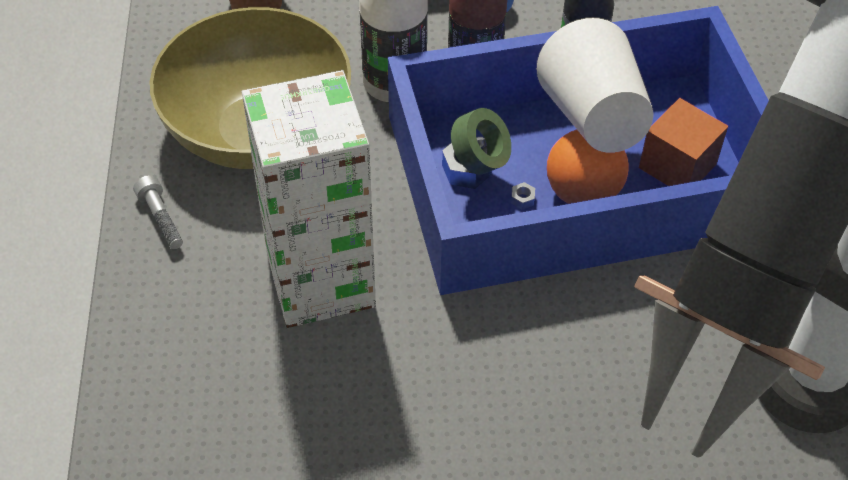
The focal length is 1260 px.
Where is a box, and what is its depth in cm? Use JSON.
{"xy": [313, 195], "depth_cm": 87.7}
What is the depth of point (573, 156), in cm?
102.3
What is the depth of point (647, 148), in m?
1.07
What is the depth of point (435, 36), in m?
1.20
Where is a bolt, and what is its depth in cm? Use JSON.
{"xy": [151, 196], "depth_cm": 105.6}
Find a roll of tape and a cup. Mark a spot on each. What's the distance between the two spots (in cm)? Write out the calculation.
Roll of tape: pixel (492, 139), depth ≈ 106.0 cm
Cup: pixel (596, 83), depth ≈ 98.1 cm
Difference across the image ≈ 8.6 cm
Depth difference = 106.0 − 98.1 = 7.9 cm
Total distance = √(difference across the image² + depth difference²) = √(8.6² + 7.9²) = 11.7 cm
